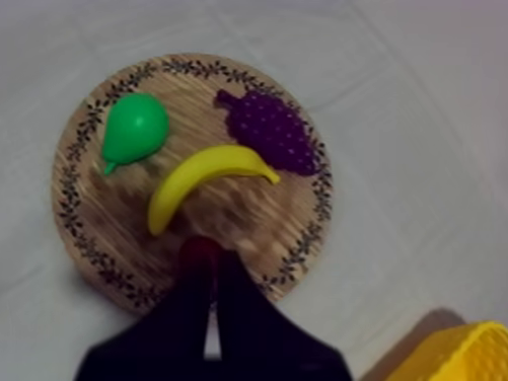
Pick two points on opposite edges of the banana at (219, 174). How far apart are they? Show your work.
True span ≈ 12.5 cm
Opposite edges: (149, 206), (260, 157)
Span in the image = √((260 - 149)² + (206 - 157)²) = 121 px
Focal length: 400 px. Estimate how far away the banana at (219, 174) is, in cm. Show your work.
Distance from the camera = focal length · true span / span in the image = 400 · 12.5 / 121 = 41.3 cm
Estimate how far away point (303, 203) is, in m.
0.430
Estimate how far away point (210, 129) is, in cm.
43.9
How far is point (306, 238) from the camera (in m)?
0.418
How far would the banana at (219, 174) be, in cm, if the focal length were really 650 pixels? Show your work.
Distance from the camera = focal length · true span / span in the image = 650 · 12.5 / 121 = 67.1 cm
